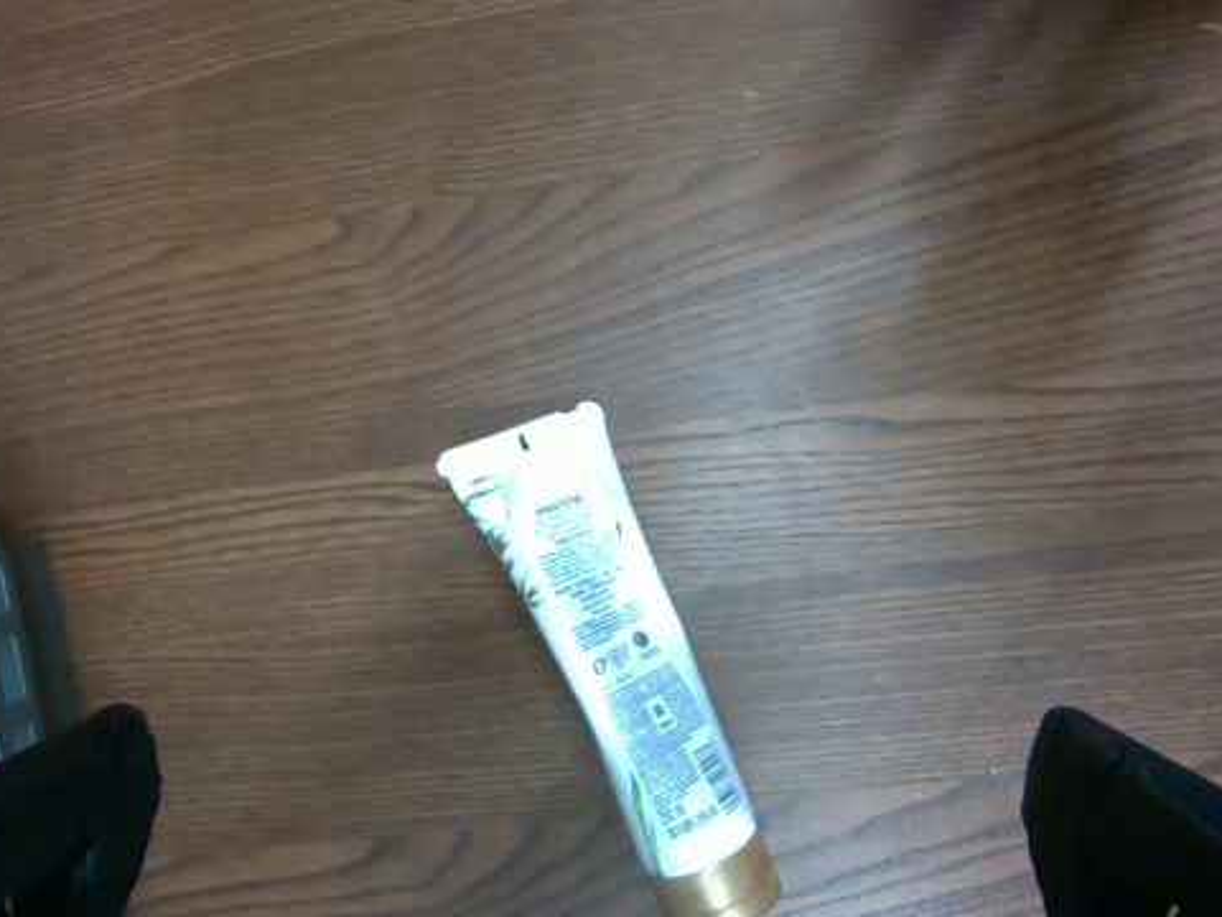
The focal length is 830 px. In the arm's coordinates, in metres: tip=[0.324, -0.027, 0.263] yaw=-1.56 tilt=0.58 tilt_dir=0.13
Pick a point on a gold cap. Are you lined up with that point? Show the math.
Gold cap: pixel (747, 874)
Where the gripper would land: (625, 615)
Error right in the image ≈ 0.047 m
Error up in the image ≈ -0.097 m
Image right, in the arm's axes = (cos(yaw), sin(yaw)) = (cos(-1.56), sin(-1.56)) = (0.011, -1.000)
Image up, in the arm's axes = (-sin(yaw), cos(yaw)) = (1.000, 0.011)
Move = error right · image right + error up · image up = 0.047 · (0.011, -1.000) + (-0.097) · (1.000, 0.011) = (-0.096, -0.048) m
Target = tip + move = (0.324, -0.027) + (-0.096, -0.048) = (0.228, -0.075) m
Length of the move = √((-0.096)² + (-0.048)²) = 0.107 m
Lined up (within 0.02 m)? 0.107 ≥ 0.02, so no
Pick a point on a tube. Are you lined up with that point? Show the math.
Tube: pixel (533, 480)
Where the gripper would land: (625, 615)
Error right in the image ≈ -0.038 m
Error up in the image ≈ 0.055 m
Image right, in the arm's axes = (cos(yaw), sin(yaw)) = (cos(-1.56), sin(-1.56)) = (0.011, -1.000)
Image up, in the arm's axes = (-sin(yaw), cos(yaw)) = (1.000, 0.011)
Move = error right · image right + error up · image up = -0.038 · (0.011, -1.000) + 0.055 · (1.000, 0.011) = (0.055, 0.039) m
Target = tip + move = (0.324, -0.027) + (0.055, 0.039) = (0.379, 0.012) m
Length of the move = √(0.055² + 0.039²) = 0.067 m
Lined up (within 0.02 m)? 0.067 ≥ 0.02, so no
